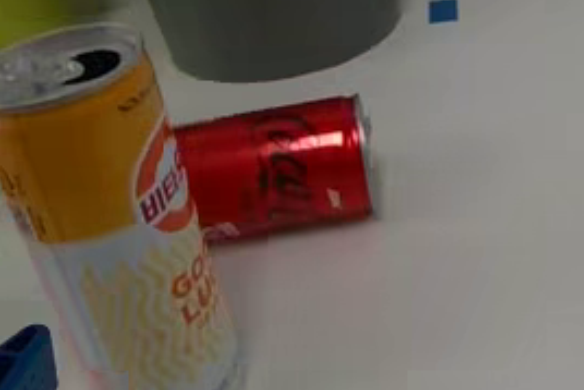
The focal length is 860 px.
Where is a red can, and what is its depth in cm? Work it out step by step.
Position in the image: (312, 162)
Edge pixels: (268, 109), (289, 227)
Size in pixels = sqrt((289 - 268)**2 + (227 - 109)**2) = 120 px
Actual size ~ 5.1 cm
Depth = focal length * actual size / size in pixels = 860 * 5.1 / 120 = 36.5 cm
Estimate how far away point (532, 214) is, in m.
0.363
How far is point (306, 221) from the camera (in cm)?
36.7
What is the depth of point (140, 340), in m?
0.260
